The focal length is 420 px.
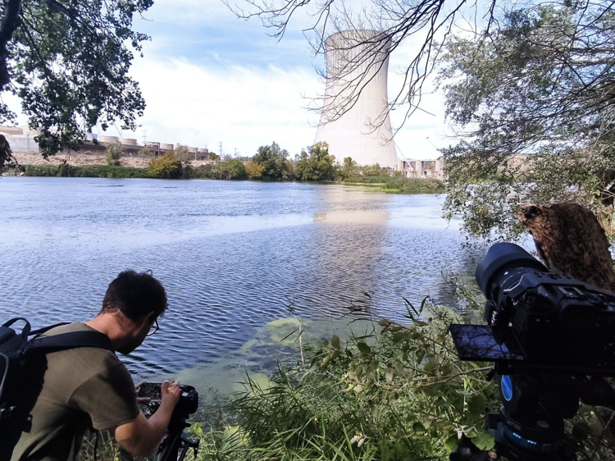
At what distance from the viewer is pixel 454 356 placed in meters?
2.36

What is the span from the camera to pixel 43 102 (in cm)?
335

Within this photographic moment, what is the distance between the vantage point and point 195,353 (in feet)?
13.7

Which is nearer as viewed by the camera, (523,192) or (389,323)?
(389,323)

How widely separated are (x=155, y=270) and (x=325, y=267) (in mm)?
2930

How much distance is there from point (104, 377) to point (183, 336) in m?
3.65

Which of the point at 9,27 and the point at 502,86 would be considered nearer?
the point at 9,27

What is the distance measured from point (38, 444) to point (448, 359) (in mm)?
1600

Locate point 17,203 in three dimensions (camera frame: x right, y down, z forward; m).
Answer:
(-10.52, -1.00, 15.36)

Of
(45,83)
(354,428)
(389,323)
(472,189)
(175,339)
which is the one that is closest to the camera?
(389,323)

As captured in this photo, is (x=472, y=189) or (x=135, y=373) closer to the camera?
(x=135, y=373)

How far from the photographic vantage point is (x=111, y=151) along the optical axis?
37656mm

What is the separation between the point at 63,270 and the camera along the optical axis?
698 cm

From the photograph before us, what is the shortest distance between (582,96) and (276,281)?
4.59m

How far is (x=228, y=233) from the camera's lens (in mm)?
10852

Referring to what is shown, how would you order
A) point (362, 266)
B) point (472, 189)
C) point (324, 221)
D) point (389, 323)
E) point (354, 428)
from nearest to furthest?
point (389, 323)
point (354, 428)
point (472, 189)
point (362, 266)
point (324, 221)

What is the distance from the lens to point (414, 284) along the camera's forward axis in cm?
658

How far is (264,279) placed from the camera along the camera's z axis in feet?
22.3

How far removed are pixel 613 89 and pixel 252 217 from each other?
1137 centimetres

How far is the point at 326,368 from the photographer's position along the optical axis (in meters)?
2.69

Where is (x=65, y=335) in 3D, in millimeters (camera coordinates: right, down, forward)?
(-631, 272, 1103)

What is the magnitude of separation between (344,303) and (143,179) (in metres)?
35.8

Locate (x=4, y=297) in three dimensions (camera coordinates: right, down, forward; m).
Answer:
(-4.03, 0.89, 5.62)
